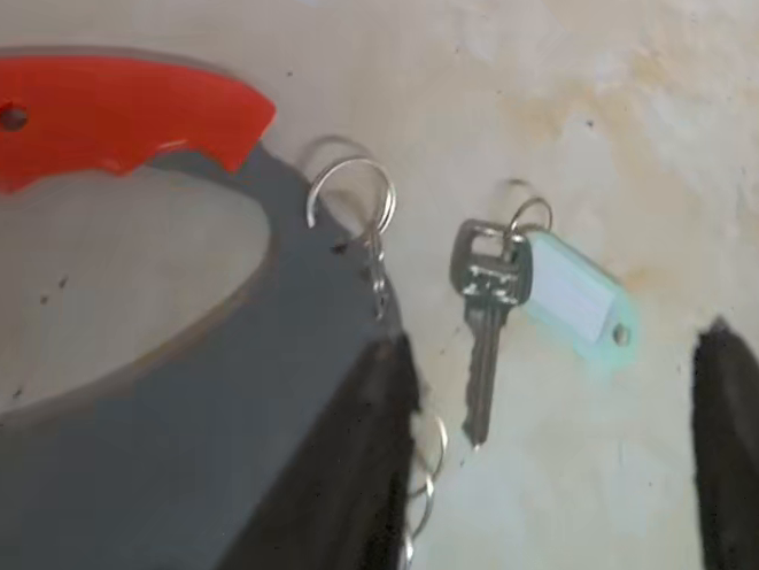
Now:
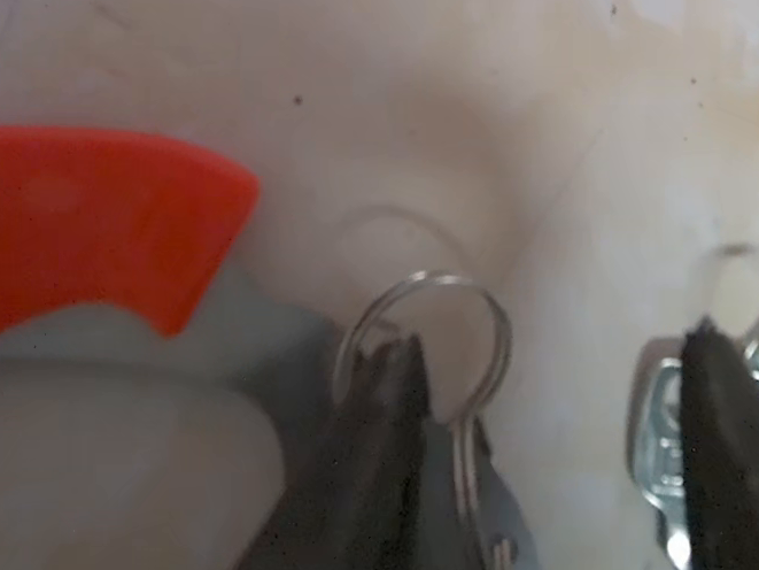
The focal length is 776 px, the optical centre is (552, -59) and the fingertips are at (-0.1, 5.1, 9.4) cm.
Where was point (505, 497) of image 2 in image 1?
[387, 279]
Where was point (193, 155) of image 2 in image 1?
[247, 89]
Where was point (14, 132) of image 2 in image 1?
[167, 65]
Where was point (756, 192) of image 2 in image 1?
[531, 154]
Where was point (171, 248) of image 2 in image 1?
[234, 130]
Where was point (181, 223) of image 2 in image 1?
[240, 119]
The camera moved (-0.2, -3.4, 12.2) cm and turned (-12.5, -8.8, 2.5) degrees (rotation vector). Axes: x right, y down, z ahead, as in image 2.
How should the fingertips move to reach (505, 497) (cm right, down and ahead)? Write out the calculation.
Same point in image 1: (387, 279)
Lens distortion: small
With the camera's turn undone = (387, 279) rotated by (12.5, 8.8, -2.5) degrees = (526, 92)
Disparity in y = 92 - 497 = -405 px
Pixels from centre = 92 - (-59) = 151 px
Depth = (focal length × move down - pixels from centre × move ahead) / disparity = (776 × (-3.4) - 151 × 12.2) / (-405) = (-2638.4 - 1842.2) / (-405) = -4480.6 / (-405) = 11.1 cm
Right of the camera ≈ -0.7 cm
Down from the camera ≈ 7.5 cm
Offset = (right, down, depth) - fingertips = (-0.7, 7.5, 11.1) - (-0.1, 5.1, 9.4) = (-0.6, 2.4, 1.7) cm
If I closed now, would that point be between the fingertips? no
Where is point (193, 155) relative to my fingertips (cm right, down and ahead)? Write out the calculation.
Same point in image 1: (247, 89)
Lens distortion: small
With the camera's turn undone = (247, 89) rotated by (12.5, 8.8, -2.5) degrees = (385, -75)
Disparity in y = -75 - 155 = -230 px
Pixels from centre = -75 - (-59) = -16 px
Depth = (focal length × move down - pixels from centre × move ahead) / disparity = (776 × (-3.4) - (-16) × 12.2) / (-230) = (-2638.4 - (-195.2)) / (-230) = -2443.2 / (-230) = 10.6 cm
Right of the camera ≈ -4.9 cm
Down from the camera ≈ 2.7 cm
Offset = (right, down, depth) - fingertips = (-4.9, 2.7, 10.6) - (-0.1, 5.1, 9.4) = (-4.8, -2.4, 1.2) cm
If I closed now, would that point be between the fingertips? no
